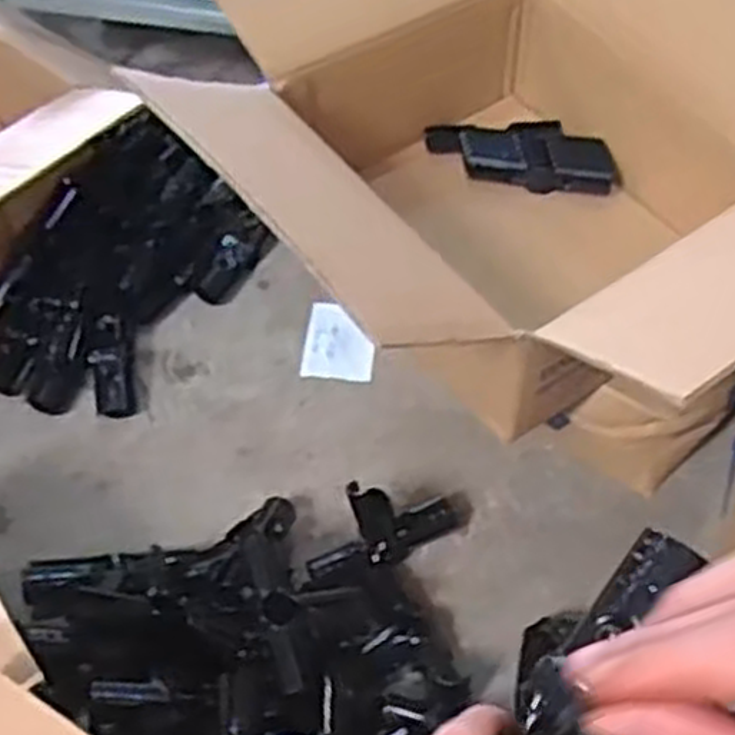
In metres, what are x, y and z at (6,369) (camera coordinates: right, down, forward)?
(-0.324, 0.005, 1.039)

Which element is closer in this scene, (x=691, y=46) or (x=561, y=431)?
(x=691, y=46)

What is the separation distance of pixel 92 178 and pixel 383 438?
0.38 metres

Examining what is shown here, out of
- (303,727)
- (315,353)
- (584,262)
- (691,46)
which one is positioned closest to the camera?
(303,727)

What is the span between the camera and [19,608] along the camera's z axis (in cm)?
86.4

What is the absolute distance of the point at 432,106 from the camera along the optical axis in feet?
3.30

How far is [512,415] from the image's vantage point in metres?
0.82

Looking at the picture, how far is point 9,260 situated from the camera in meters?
1.10

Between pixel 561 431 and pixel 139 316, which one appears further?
pixel 139 316

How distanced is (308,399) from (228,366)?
8.4 cm

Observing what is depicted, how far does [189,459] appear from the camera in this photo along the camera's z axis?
98.7 cm

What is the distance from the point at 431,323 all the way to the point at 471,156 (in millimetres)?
333

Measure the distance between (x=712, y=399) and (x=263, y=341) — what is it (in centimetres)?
43.7

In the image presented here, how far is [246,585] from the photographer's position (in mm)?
811

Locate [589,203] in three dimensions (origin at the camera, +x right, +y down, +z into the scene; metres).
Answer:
(0.198, -0.145, 0.967)

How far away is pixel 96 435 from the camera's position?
3.321 ft

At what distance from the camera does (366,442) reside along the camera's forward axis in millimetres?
999

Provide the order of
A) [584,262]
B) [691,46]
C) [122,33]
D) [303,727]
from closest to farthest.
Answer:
[303,727], [691,46], [584,262], [122,33]

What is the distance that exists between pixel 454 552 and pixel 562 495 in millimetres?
114

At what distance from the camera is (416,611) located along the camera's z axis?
0.85 metres

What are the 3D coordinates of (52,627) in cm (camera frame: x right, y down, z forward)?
(-22.9, 19.1, 81.2)

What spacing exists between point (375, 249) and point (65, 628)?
0.36 m

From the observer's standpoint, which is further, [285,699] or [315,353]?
[315,353]
